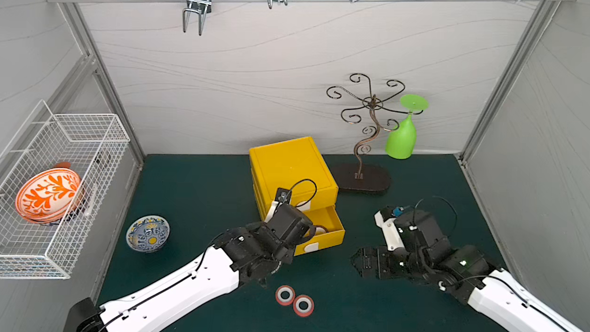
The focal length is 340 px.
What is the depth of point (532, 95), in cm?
94.7
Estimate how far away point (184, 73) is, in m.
1.021
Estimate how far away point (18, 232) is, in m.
0.665
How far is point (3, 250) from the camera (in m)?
0.635
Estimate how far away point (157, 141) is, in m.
1.201
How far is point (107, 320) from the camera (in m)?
0.421
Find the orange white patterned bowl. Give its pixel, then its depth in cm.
(48, 196), 68.4 cm
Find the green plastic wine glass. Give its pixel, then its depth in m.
(401, 136), 0.966 m
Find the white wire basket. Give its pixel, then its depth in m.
(36, 209), 0.658 m
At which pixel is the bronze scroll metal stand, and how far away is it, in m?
(357, 176), 1.154 m
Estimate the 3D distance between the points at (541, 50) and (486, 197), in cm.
47.4
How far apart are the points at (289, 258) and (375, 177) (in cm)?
56.8
